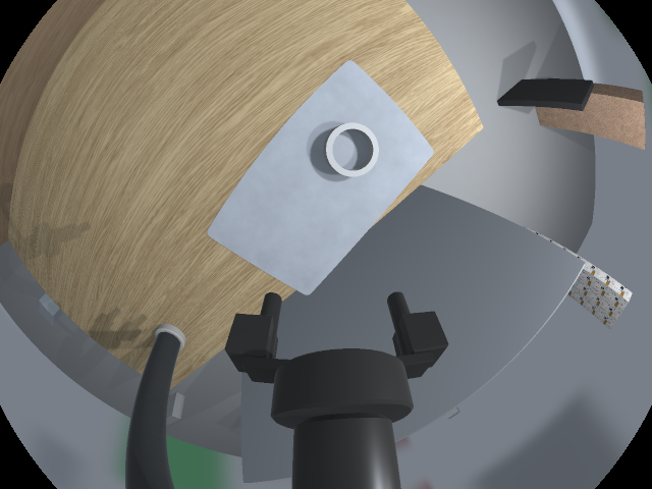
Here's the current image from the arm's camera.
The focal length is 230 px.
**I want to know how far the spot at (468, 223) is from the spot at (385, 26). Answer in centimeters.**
Roughly 69.2 cm.

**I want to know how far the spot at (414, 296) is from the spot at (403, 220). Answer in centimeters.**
Roughly 42.7 cm.

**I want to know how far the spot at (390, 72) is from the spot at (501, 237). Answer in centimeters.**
Roughly 59.4 cm.

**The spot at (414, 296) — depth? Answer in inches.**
Maybe 27.2 in.

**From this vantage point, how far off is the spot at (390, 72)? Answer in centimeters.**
About 34.0 cm from the camera.

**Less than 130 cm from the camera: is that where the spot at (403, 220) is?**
yes

